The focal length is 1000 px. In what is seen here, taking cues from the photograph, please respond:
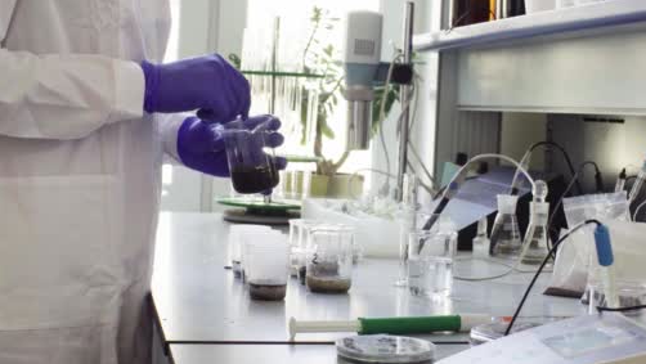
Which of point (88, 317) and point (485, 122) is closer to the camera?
point (88, 317)

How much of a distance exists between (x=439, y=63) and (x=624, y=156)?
616mm

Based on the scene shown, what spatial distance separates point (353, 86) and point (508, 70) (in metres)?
0.37

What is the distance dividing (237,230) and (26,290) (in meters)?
0.39

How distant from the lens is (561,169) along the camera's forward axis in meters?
2.49

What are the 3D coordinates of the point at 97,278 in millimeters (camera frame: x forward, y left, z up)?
(1548, 349, -149)

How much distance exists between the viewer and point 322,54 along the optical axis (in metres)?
3.71

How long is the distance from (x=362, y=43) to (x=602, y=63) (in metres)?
0.64

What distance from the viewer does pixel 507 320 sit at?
129 centimetres

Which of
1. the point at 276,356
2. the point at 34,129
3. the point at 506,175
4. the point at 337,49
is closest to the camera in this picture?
the point at 276,356

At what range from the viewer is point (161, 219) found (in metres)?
2.55

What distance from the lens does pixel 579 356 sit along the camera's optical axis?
3.01 ft

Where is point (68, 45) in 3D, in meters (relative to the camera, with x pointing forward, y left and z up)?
(1.55, 0.39, 0.21)

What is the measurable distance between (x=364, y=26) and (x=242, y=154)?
79 centimetres

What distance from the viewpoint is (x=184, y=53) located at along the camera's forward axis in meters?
3.70

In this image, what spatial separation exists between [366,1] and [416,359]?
9.59 ft

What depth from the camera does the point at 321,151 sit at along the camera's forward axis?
3.55 meters

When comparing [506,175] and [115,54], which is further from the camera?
[506,175]

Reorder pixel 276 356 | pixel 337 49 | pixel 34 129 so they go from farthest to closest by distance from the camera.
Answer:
1. pixel 337 49
2. pixel 34 129
3. pixel 276 356

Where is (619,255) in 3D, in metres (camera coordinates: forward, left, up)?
(1.46, -0.44, -0.11)

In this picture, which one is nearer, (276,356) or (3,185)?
(276,356)

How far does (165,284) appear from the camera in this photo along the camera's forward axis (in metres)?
1.62

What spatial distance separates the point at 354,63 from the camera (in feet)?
7.86
